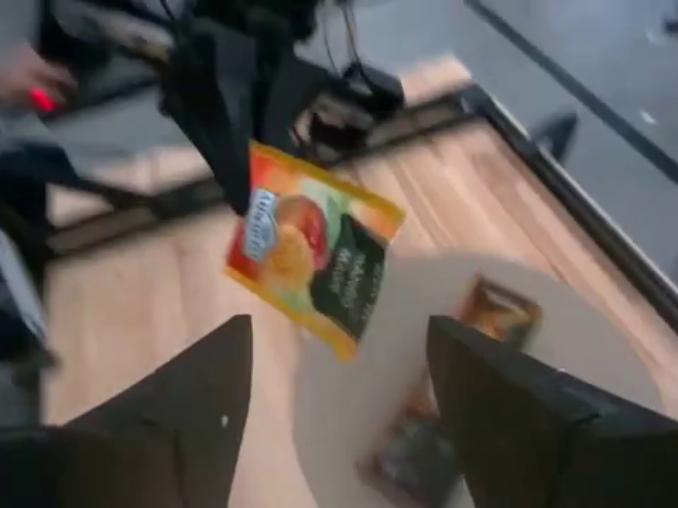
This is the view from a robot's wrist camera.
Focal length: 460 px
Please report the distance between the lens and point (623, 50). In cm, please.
216.0 cm.
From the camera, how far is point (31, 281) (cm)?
64.3 cm.
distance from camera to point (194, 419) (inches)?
2.4 in.
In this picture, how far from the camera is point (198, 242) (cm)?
66.5 cm.
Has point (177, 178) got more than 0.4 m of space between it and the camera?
Yes.
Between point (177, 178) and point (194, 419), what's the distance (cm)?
73.9 cm.
